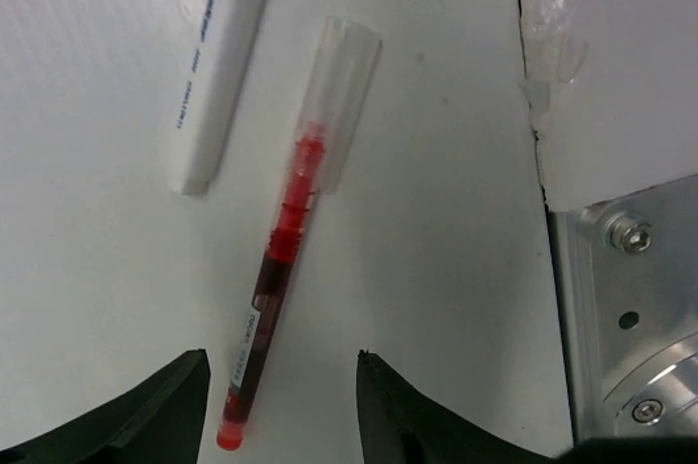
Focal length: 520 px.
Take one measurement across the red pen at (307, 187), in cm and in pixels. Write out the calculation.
Physical span ≈ 14.3 cm
Opposite edges: (231, 449), (355, 24)
Span in the image = √((355 − 231)² + (449 − 24)²) = 443 px
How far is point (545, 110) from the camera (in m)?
0.140
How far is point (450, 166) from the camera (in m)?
0.149
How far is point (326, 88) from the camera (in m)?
0.139
